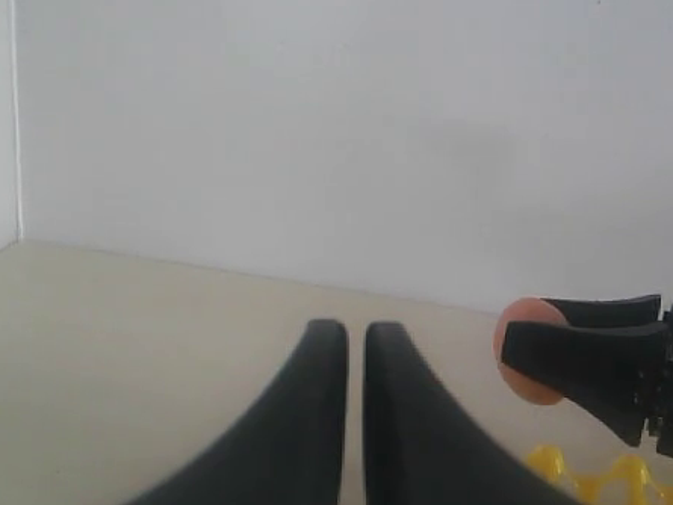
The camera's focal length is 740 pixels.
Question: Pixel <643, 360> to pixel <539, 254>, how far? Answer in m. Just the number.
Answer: 0.357

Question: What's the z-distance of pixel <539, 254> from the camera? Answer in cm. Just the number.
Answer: 67.6

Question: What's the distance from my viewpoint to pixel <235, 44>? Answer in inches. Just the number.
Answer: 25.4

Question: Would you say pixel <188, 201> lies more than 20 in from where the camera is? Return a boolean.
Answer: True

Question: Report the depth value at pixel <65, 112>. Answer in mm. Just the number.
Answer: 696

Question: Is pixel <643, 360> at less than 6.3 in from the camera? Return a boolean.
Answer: False

